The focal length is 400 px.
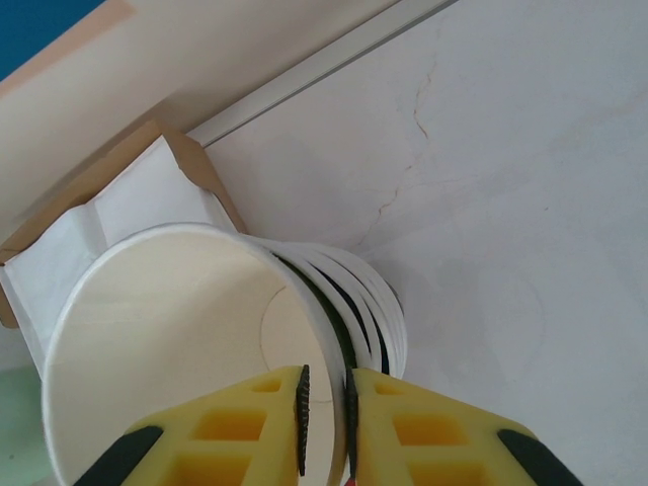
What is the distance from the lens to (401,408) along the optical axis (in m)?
0.070

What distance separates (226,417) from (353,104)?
0.914ft

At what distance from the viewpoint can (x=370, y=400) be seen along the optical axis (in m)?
0.073

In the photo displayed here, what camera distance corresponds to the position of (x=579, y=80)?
263mm

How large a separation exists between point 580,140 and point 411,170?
0.363 ft

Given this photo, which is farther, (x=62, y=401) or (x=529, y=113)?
(x=529, y=113)

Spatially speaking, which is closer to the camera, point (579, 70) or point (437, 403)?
point (437, 403)

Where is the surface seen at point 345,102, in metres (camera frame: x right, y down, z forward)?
(0.019, -0.110, 0.311)

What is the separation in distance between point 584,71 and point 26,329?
0.472 m

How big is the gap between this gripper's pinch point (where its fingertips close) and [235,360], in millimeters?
84

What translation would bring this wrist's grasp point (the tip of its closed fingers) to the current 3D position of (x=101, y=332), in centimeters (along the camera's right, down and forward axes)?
(-6.7, -0.7, 2.5)

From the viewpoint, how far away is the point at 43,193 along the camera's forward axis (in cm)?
37.2

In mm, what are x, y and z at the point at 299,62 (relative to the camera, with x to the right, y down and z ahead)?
(-20, -157, 344)

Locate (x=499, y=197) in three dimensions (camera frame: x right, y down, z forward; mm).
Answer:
(122, -31, 273)

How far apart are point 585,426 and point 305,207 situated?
239 mm

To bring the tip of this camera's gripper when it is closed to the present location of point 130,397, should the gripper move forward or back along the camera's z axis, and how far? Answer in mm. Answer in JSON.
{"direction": "forward", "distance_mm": 34}

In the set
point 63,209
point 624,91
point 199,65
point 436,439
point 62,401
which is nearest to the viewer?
point 436,439

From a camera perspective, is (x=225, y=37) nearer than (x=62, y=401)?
No

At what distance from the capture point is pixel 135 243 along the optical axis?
10.6 centimetres

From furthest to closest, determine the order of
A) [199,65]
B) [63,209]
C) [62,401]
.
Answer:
1. [63,209]
2. [199,65]
3. [62,401]

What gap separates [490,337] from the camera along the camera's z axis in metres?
0.267

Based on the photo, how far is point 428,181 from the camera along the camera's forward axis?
0.288 meters

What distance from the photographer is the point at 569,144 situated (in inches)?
10.31

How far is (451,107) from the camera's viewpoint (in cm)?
28.7

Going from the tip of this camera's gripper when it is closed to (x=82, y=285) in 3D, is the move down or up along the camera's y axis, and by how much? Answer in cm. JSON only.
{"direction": "up", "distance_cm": 2.2}

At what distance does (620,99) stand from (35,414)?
1.637 ft

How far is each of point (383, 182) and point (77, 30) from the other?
218mm
